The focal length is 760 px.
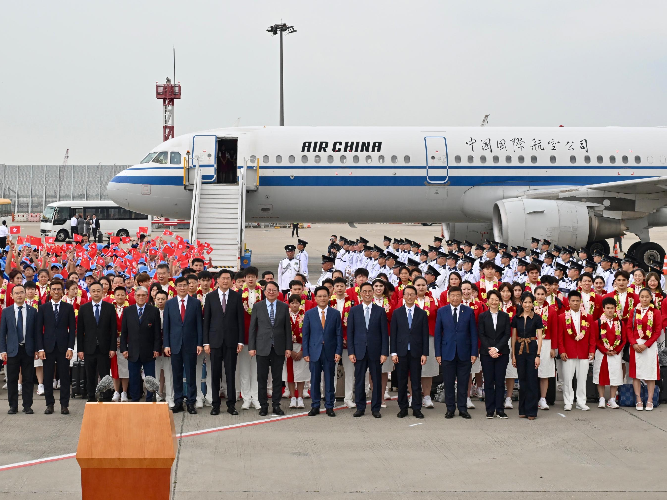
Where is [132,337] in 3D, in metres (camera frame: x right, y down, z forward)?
(-2.29, 1.00, 8.55)

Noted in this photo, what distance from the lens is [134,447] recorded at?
4014mm

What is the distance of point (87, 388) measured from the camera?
8.87 m

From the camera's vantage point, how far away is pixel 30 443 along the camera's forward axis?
23.6 feet

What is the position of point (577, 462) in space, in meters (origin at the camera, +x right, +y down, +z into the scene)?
(2.18, 1.91, 6.99)

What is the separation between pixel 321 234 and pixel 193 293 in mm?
42278

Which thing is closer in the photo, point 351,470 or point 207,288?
point 351,470

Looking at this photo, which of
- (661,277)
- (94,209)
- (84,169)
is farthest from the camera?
(84,169)

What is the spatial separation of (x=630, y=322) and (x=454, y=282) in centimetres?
279

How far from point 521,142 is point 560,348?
14712 millimetres

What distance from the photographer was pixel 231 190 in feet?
71.4

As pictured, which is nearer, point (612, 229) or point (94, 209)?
point (612, 229)

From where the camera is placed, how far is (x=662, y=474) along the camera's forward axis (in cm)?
669

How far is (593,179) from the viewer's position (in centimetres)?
2313

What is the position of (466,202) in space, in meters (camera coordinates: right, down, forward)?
(3.87, -1.40, 22.66)

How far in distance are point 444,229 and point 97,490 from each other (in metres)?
24.1

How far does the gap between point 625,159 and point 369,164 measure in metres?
7.66

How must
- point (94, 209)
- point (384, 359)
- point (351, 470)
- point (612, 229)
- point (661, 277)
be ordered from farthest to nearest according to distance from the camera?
1. point (94, 209)
2. point (612, 229)
3. point (661, 277)
4. point (384, 359)
5. point (351, 470)

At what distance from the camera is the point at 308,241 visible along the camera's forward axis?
4229cm

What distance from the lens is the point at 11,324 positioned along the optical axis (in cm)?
833

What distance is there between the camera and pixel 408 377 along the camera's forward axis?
9445 mm

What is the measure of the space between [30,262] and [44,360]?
21.4ft

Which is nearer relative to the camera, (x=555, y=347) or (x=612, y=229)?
(x=555, y=347)
